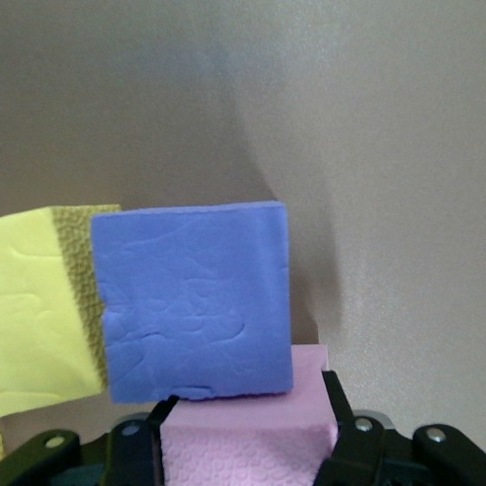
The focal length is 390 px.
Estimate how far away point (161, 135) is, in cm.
17.2
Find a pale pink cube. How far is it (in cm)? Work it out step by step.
Pixel: (245, 434)
Edge pixels: (160, 429), (332, 413)
Size in pixels = √((332 - 160)² + (429 - 413)²) = 173 px
True size ≈ 5.0 cm
Depth = focal length · true size / size in pixels = 390 · 5.0 / 173 = 11.3 cm
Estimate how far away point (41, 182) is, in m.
0.172
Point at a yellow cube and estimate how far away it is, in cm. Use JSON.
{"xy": [18, 314], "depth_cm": 11.7}
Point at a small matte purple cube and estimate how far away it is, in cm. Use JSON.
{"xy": [195, 303], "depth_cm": 12.0}
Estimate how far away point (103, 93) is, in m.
0.170
